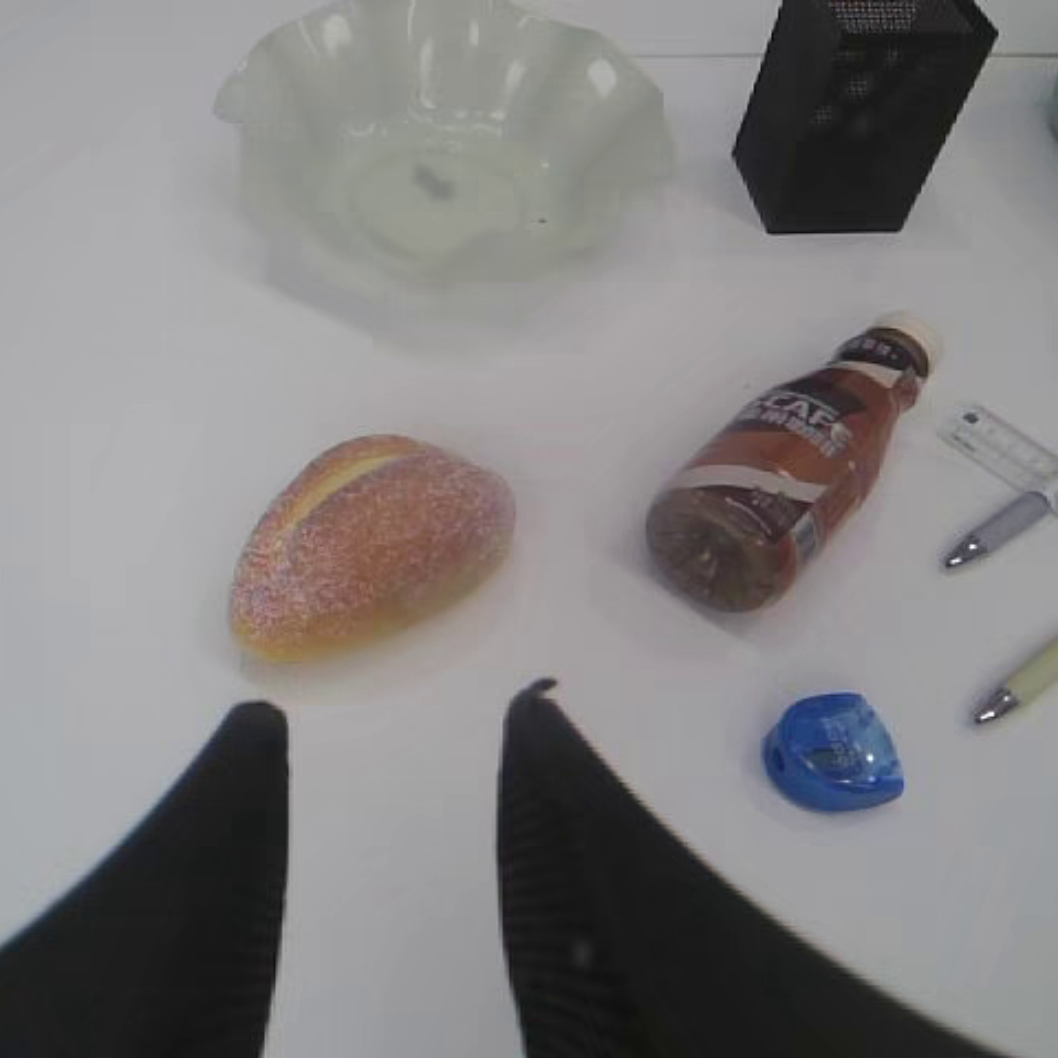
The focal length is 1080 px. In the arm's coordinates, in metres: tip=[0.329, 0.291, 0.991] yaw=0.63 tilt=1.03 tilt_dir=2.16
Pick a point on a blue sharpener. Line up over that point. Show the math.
Blue sharpener: pixel (834, 748)
Going straight down, the gripper lands: below the picture
Error right in the picture ≈ 0.165 m
Error up in the picture ≈ 0.111 m
Picture right, in the arm's axes = (cos(yaw), sin(yaw)) = (cos(0.63), sin(0.63)) = (0.808, 0.589)
Picture up, in the arm's axes = (-sin(yaw), cos(yaw)) = (-0.589, 0.808)
Move = error right × picture right + error up × picture up = 0.165 × (0.808, 0.589) + 0.111 × (-0.589, 0.808) = (0.068, 0.187) m
Target = tip + move = (0.329, 0.291) + (0.068, 0.187) = (0.397, 0.478) m
Distance to move = √(0.068² + 0.187²) = 0.199 m
Lined up before moving (within 0.02 m)? 0.199 ≥ 0.02, so no
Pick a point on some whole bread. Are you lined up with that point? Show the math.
Whole bread: pixel (369, 545)
Going straight down, the gripper lands: below the picture
Error right in the picture ≈ 0.007 m
Error up in the picture ≈ 0.157 m
Picture right, in the arm's axes = (cos(yaw), sin(yaw)) = (cos(0.63), sin(0.63)) = (0.808, 0.589)
Picture up, in the arm's axes = (-sin(yaw), cos(yaw)) = (-0.589, 0.808)
Move = error right × picture right + error up × picture up = 0.007 × (0.808, 0.589) + 0.157 × (-0.589, 0.808) = (-0.087, 0.131) m
Target = tip + move = (0.329, 0.291) + (-0.087, 0.131) = (0.242, 0.422) m
Distance to move = √((-0.087)² + 0.131²) = 0.157 m
Lined up (within 0.02 m)? 0.157 ≥ 0.02, so no
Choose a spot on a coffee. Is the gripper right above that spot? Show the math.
Coffee: pixel (792, 468)
Going straight down, the gripper lands: below the picture
Error right in the picture ≈ 0.157 m
Error up in the picture ≈ 0.198 m
Picture right, in the arm's axes = (cos(yaw), sin(yaw)) = (cos(0.63), sin(0.63)) = (0.808, 0.589)
Picture up, in the arm's axes = (-sin(yaw), cos(yaw)) = (-0.589, 0.808)
Move = error right × picture right + error up × picture up = 0.157 × (0.808, 0.589) + 0.198 × (-0.589, 0.808) = (0.010, 0.252) m
Target = tip + move = (0.329, 0.291) + (0.010, 0.252) = (0.339, 0.543) m
Distance to move = √(0.010² + 0.252²) = 0.252 m
Lined up (within 0.02 m)? 0.252 ≥ 0.02, so no
